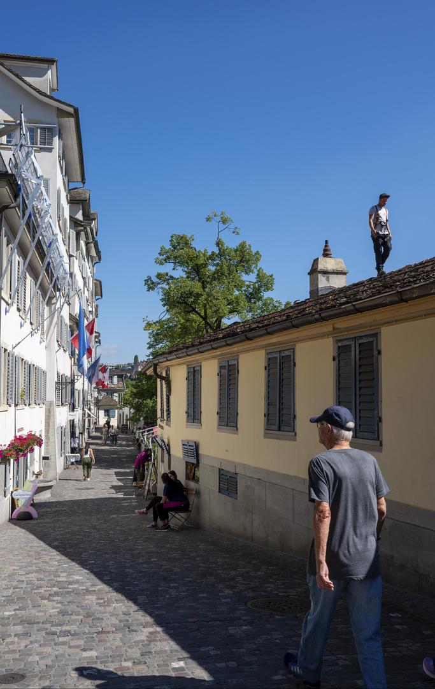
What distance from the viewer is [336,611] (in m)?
6.95

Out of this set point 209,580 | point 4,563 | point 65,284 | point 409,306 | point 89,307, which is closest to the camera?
point 409,306

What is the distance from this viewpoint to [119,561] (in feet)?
35.6

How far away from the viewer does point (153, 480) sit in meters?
24.7

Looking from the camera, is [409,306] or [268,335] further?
[268,335]

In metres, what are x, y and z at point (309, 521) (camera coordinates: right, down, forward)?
(1.41, 2.69, 10.06)

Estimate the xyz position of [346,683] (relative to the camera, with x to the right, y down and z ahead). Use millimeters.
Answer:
(950, 2487, 4859)

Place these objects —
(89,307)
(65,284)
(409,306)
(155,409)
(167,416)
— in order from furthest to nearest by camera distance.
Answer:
(89,307) → (155,409) → (65,284) → (167,416) → (409,306)

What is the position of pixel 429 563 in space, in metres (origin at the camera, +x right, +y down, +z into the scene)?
(2.27, 2.34, 7.07)

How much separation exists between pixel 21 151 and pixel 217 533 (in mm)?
13021

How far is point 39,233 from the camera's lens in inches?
669

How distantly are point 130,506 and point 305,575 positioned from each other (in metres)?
13.1

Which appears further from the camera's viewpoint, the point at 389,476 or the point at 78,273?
the point at 78,273

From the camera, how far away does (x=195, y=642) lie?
5871 millimetres

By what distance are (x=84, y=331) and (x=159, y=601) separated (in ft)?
73.4

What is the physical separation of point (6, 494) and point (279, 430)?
353 inches

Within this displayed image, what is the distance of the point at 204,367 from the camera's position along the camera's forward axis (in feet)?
53.1

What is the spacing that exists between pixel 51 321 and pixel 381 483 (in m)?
26.4

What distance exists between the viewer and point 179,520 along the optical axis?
16.5m

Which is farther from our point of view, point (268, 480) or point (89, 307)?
point (89, 307)

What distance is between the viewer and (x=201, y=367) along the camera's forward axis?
16.4 metres

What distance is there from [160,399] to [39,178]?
8.43 meters

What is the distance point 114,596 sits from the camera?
25.9 ft
